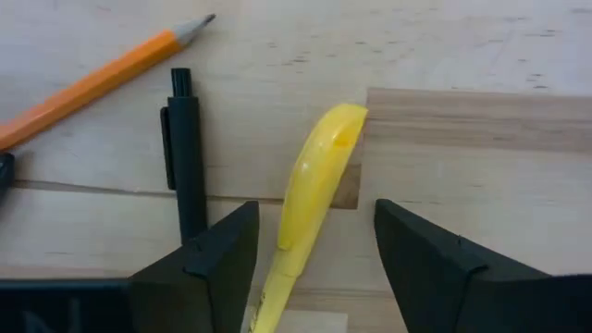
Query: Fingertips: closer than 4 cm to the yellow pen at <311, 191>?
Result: yes
